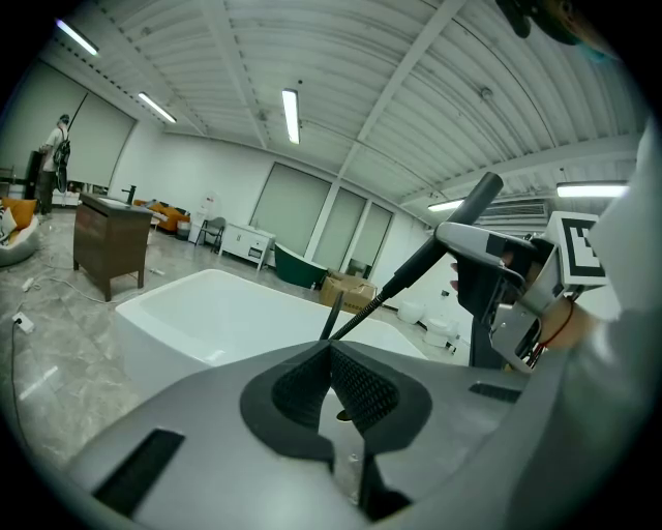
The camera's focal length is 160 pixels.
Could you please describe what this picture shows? A wide-angle view past a grey gripper shows a bright room with a white bathtub, a green tub, a brown cabinet, a cardboard box and a person standing in the background on the left.
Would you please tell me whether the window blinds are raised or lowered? They are lowered.
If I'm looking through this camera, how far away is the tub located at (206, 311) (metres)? Approximately 0.78 m.
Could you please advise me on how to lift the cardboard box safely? Support it from underneath with both hands and keep it level as you lift.
